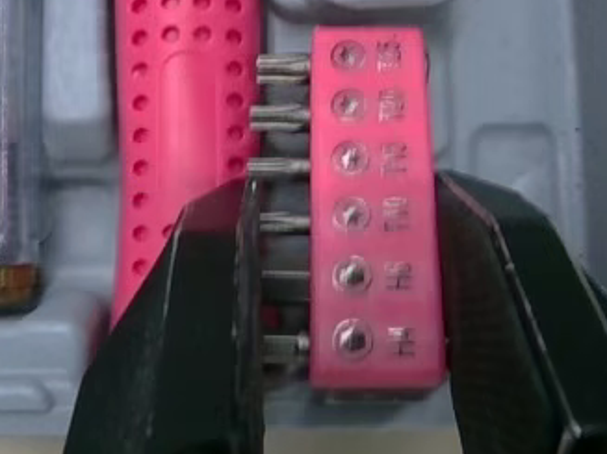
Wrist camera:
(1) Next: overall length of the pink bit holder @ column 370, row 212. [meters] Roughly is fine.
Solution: about 0.05 meters
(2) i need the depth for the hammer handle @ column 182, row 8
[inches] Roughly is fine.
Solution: about 4 inches
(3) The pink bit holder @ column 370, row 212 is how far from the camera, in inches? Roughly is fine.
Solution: about 4 inches
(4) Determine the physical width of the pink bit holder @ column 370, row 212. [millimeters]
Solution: about 16 millimeters
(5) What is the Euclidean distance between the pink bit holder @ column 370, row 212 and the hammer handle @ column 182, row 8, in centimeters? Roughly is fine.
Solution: about 4 centimeters
